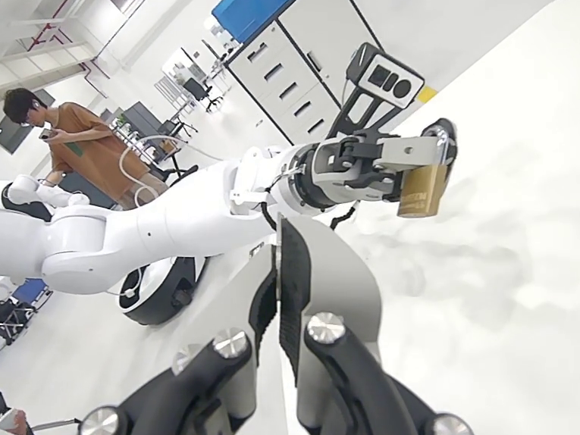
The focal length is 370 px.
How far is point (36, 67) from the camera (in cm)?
590.9
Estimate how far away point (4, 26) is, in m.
5.35
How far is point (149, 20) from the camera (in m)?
5.68
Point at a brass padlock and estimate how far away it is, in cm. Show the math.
Location: (421, 190)
Edges: (419, 217), (426, 165)
Size in pixels = sqrt((426 - 419)^2 + (217 - 165)^2) = 52 px
Real size: about 3.5 cm
Distance from the camera = focal length * real size / size in pixels = 370 * 3.5 / 52 = 24.9 cm
